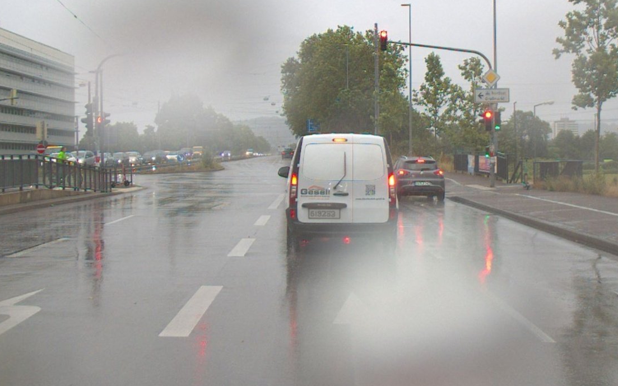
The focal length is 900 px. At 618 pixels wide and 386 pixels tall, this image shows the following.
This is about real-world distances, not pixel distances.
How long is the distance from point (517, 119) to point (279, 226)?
2733 cm

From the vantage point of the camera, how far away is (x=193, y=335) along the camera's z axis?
7783 mm

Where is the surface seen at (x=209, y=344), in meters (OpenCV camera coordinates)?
(-0.79, 1.16, 7.36)

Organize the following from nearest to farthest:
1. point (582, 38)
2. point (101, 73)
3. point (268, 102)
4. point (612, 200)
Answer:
point (268, 102) < point (612, 200) < point (582, 38) < point (101, 73)

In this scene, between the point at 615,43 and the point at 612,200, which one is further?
the point at 615,43

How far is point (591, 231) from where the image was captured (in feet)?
53.5

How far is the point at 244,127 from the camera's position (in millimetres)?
13661

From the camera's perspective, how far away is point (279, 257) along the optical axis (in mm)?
13508

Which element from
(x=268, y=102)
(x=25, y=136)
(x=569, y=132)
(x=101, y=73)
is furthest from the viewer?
(x=25, y=136)

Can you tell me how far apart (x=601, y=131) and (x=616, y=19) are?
391 cm

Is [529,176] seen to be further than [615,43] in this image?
Yes

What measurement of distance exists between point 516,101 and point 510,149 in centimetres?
203

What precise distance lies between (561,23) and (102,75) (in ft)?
58.5

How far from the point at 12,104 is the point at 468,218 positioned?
41965 millimetres

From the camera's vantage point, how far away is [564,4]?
38.0 m

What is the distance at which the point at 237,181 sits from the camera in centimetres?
1358

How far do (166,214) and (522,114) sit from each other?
32.6 metres

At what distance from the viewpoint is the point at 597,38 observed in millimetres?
32701

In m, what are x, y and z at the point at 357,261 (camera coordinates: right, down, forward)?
(0.74, 0.98, 13.65)

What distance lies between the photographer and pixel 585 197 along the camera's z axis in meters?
26.2

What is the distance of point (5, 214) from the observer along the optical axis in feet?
73.2

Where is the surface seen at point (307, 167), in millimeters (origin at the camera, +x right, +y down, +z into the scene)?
(-20, -360, 13671)
